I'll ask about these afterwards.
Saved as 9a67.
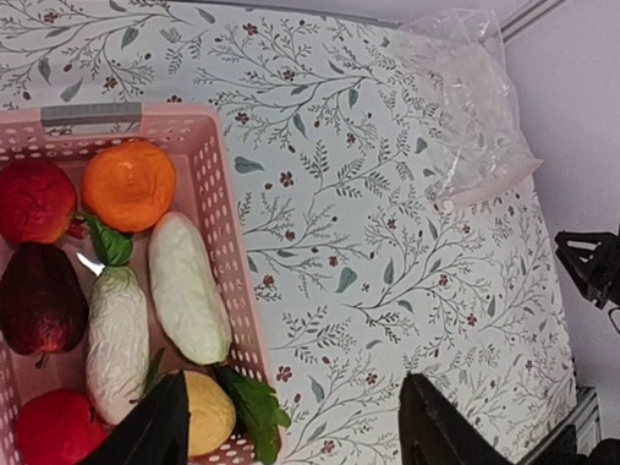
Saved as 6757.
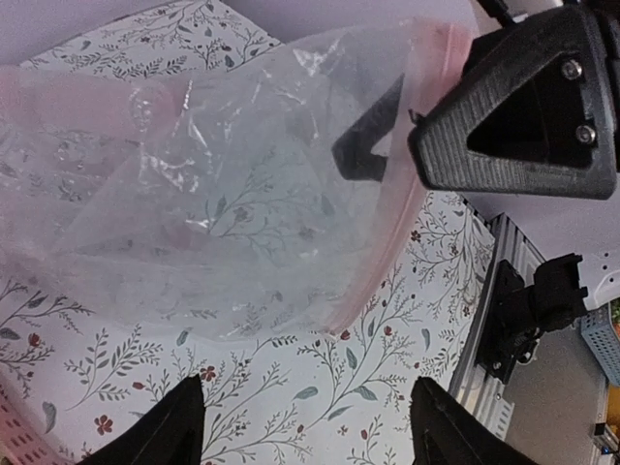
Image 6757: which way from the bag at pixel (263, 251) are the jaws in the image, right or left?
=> right
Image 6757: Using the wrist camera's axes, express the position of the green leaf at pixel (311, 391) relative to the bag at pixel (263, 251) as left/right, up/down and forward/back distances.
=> 5 centimetres right, then 13 centimetres down, then 4 centimetres back
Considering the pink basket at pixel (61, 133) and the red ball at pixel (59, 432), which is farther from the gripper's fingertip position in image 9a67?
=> the pink basket
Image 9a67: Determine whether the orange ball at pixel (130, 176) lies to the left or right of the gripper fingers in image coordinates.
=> left
